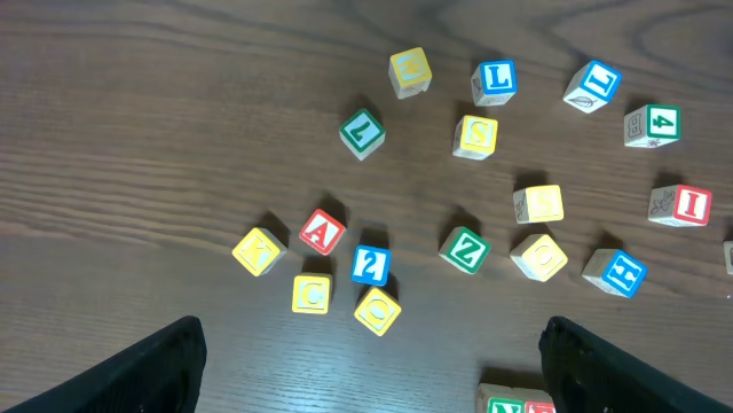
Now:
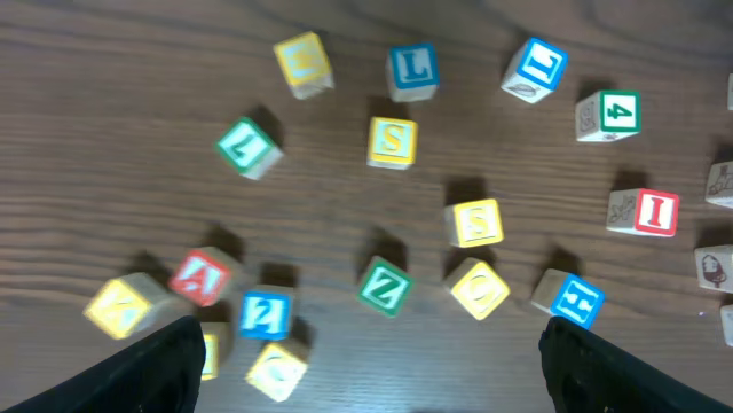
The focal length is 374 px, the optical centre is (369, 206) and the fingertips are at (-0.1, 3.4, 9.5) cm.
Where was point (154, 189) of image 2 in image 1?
[279, 163]
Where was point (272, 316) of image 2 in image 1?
[376, 266]
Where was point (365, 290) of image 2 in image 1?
[452, 251]
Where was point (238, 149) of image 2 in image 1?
[358, 133]
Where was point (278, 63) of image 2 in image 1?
[392, 69]
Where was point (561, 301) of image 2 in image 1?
[610, 271]
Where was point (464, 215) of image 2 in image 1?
[533, 196]
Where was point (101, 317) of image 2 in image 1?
[245, 256]
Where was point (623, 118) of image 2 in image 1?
[666, 127]
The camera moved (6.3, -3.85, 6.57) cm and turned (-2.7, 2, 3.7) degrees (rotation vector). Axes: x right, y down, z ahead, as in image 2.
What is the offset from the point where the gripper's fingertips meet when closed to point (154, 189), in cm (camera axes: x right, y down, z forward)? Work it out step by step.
Same point in image 1: (279, 163)
Lens distortion: small
Corrected for the turn = (279, 163) rotated by (2.7, -2, -3.7) degrees = (261, 151)
Parallax in x = 261 − 154 = 107 px
Pixels from centre = 261 − 369 = -108 px
Depth = (focal length × move right − pixels from centre × move ahead) ÷ parallax = (374 × 6.3 − (-108) × 6.57) ÷ 107 = (2356.2 − (-709.56)) ÷ 107 = 3065.76 ÷ 107 = 28.7 cm
Right of the camera ≈ -16.7 cm
Down from the camera ≈ -1.3 cm
From the fingertips = (right, down, depth) − fingertips = (-16.7, -1.3, 28.7) − (-0.1, 3.4, 9.5) = (-16.6, -4.7, 19.2) cm
If I closed now, would that point be between the fingertips? no
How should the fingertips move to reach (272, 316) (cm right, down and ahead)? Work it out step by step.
Same point in image 1: (376, 266)
Lens distortion: small
Corrected for the turn = (376, 266) rotated by (2.7, -2, -3.7) degrees = (366, 248)
Parallax in x = 366 − 272 = 94 px
Pixels from centre = 366 − 369 = -3 px
Depth = (focal length × move right − pixels from centre × move ahead) ÷ parallax = (374 × 6.3 − (-3) × 6.57) ÷ 94 = (2356.2 − (-19.71)) ÷ 94 = 2375.91 ÷ 94 = 25.3 cm
Right of the camera = (x − centre x) × depth ÷ focal length = (272 − 369) × 25.3 ÷ 374 = -6.6 cm
Down from the camera = (y − centre y) × depth ÷ focal length = (316 − 206) × 25.3 ÷ 374 = 7.4 cm
From the fingertips = (right, down, depth) − fingertips = (-6.6, 7.4, 25.3) − (-0.1, 3.4, 9.5) = (-6.5, 4.0, 15.8) cm
If I closed now, would that point be between the fingertips? no
